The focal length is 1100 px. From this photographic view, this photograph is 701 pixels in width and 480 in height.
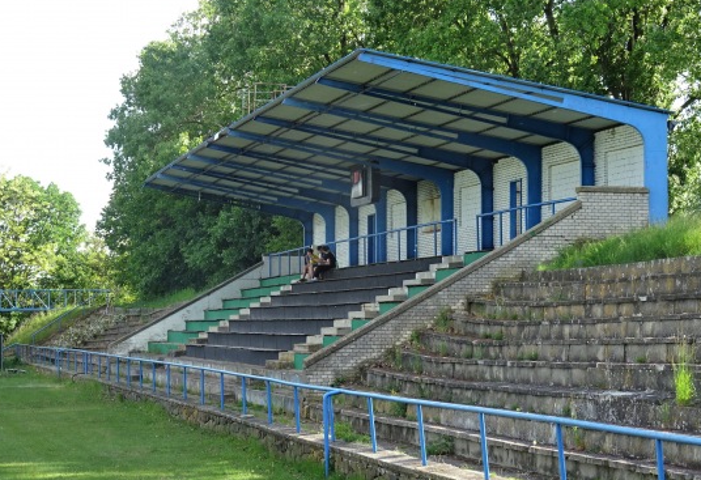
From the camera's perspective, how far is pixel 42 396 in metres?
26.1

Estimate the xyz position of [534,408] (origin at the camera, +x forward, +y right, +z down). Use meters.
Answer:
(12.81, 2.14, 1.96)

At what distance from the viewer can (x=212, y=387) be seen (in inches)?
858

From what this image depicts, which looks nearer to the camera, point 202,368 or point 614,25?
point 202,368

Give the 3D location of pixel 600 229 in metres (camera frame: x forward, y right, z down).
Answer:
(20.29, 4.61, -0.19)

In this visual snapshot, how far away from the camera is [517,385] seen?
46.0 feet

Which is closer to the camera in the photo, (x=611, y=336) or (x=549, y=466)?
(x=549, y=466)

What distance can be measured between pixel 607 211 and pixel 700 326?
822 centimetres

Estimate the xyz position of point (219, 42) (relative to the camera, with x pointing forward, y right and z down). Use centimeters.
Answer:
(4470, -530, -797)

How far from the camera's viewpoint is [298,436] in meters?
14.4

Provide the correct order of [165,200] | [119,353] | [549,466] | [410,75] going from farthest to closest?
1. [165,200]
2. [119,353]
3. [410,75]
4. [549,466]

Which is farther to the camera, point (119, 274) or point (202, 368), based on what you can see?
point (119, 274)

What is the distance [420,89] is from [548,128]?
10.1 ft

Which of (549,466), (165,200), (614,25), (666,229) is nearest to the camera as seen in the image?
(549,466)

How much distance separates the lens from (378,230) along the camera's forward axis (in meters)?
34.5

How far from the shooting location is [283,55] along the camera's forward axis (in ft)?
126

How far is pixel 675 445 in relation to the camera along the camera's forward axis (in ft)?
32.3

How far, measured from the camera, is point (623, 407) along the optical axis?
11.2 metres

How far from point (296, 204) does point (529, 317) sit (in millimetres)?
22575

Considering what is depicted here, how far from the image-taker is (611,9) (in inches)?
1124

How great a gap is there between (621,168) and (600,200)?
6.31 ft

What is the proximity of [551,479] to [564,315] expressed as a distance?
18.4 ft

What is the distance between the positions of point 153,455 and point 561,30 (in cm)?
1849
